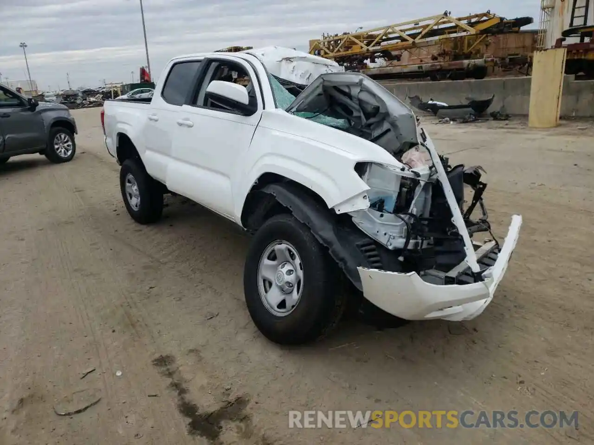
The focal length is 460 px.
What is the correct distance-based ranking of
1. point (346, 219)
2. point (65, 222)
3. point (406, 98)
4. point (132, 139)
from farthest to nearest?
point (406, 98), point (65, 222), point (132, 139), point (346, 219)

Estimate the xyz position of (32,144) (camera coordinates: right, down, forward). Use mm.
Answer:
(-6052, -1791, 10648)

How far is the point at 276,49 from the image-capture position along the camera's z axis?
4.62 metres

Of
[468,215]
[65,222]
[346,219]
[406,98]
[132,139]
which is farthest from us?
[406,98]

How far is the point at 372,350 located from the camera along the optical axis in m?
3.39

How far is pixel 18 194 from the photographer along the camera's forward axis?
8586 mm

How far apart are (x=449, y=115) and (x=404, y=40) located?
7815mm

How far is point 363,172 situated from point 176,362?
74.2 inches

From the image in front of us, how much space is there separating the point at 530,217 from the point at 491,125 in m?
7.95

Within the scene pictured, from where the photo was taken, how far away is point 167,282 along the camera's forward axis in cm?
462

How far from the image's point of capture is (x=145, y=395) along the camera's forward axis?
9.88ft

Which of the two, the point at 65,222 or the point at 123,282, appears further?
the point at 65,222

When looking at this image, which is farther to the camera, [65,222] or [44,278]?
[65,222]

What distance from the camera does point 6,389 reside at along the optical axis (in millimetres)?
3100

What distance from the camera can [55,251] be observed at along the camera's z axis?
220 inches

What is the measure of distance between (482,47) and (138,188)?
1672 centimetres

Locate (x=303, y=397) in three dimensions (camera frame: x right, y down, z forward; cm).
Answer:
(4, 111, 295)

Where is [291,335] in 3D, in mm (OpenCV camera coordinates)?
(-37, 782, 3217)

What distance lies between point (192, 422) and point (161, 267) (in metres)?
2.49

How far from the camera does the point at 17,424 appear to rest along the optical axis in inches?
110

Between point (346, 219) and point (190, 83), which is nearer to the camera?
point (346, 219)

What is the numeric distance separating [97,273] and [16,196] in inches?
189

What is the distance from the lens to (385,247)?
2.92 metres
